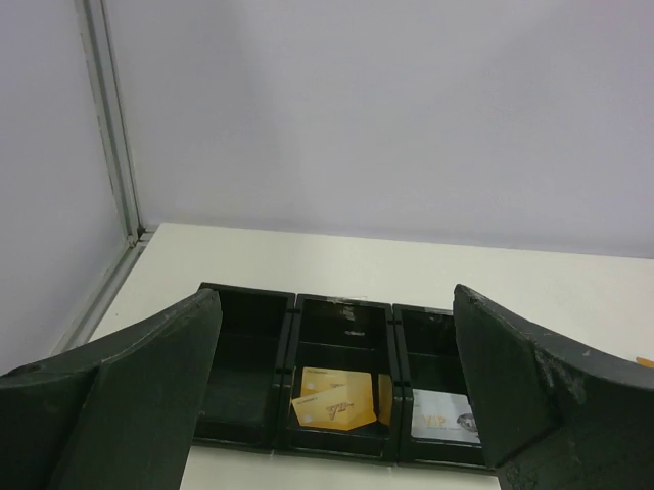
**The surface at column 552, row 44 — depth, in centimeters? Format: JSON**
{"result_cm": 62.1}

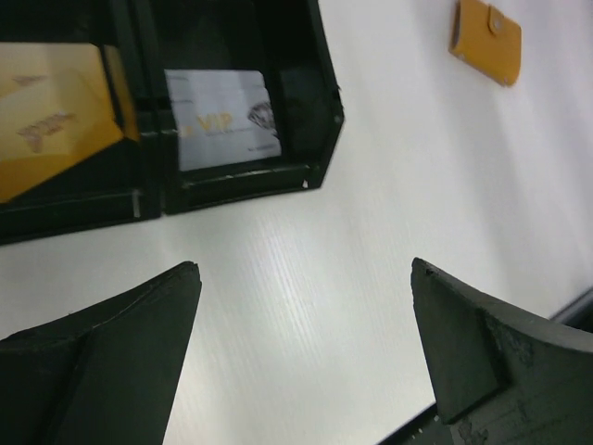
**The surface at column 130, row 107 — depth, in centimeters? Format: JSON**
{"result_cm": 19.5}

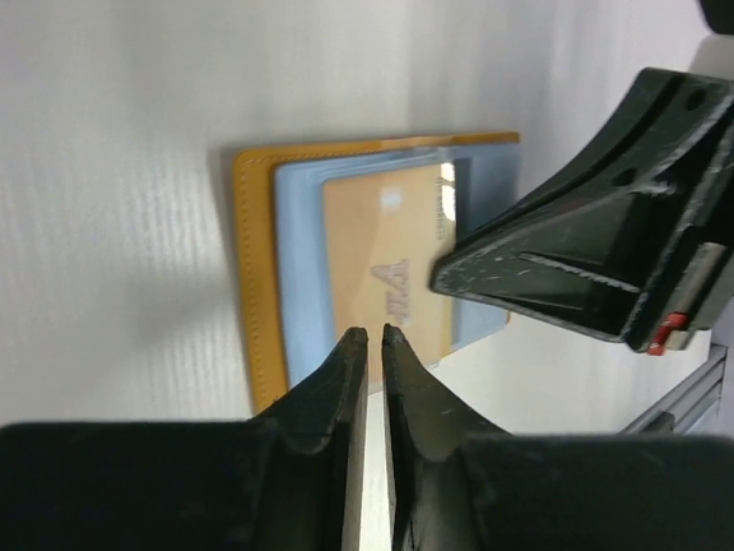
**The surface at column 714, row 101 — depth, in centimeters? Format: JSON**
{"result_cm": 16.3}

